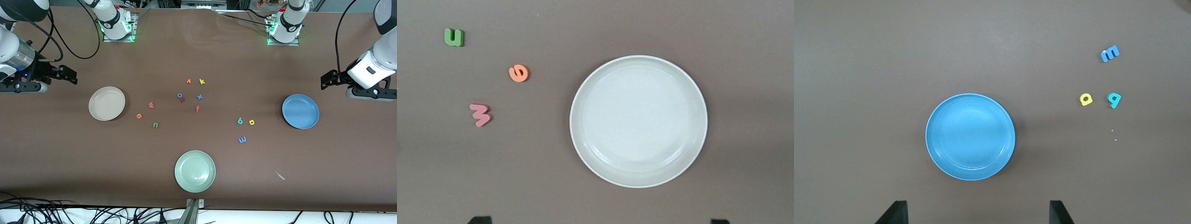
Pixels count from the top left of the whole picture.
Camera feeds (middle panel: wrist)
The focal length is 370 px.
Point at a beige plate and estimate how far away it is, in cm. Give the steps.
Position in the image: (638, 121)
Edge pixels: (569, 121), (707, 121)
Size in pixels = 707 - 569 = 138 px
Actual size ≈ 19.9 cm
Distance from the camera = focal length × actual size / size in pixels = 370 × 19.9 / 138 = 53.4 cm
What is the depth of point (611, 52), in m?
0.535
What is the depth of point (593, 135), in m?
0.554
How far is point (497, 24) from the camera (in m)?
0.527
